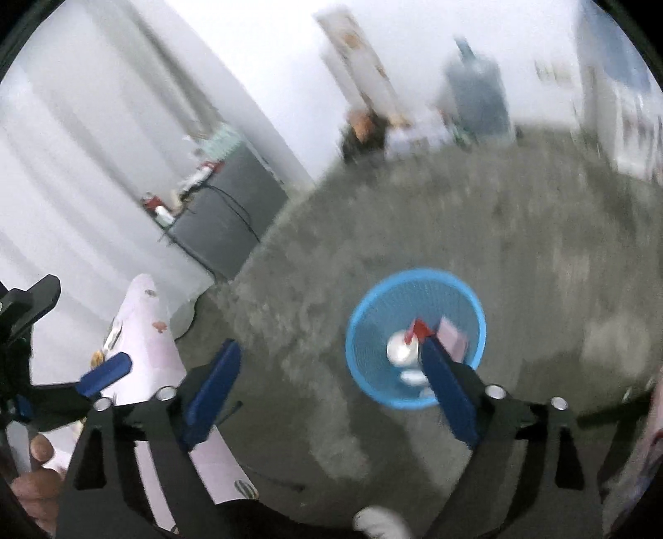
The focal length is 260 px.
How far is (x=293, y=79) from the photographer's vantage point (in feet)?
3.39

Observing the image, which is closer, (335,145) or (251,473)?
(251,473)

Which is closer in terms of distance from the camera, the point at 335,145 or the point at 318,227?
the point at 318,227

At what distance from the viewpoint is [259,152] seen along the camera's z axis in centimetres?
123.4

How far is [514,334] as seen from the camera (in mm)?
473

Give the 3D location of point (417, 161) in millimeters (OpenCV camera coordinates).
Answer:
(395, -503, 1012)

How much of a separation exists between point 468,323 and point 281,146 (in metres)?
1.16

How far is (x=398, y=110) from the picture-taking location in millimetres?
1087

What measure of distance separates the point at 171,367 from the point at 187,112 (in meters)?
1.34

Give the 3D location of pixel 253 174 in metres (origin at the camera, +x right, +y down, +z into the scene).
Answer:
(-0.376, -0.492, 1.157)

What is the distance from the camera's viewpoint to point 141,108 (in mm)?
826

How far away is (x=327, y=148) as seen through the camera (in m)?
1.32

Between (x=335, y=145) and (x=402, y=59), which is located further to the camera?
(x=335, y=145)

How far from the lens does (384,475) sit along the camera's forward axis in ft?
1.45

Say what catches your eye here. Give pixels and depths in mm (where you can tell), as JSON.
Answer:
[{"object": "blue mesh basket", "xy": [415, 338]}, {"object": "bare concrete floor", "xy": [518, 249], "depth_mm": 573}, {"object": "pink foam sheet", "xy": [453, 339], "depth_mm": 463}]

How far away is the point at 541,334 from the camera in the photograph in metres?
0.43

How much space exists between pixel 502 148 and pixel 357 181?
69.7 centimetres

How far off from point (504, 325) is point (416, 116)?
106.8 cm
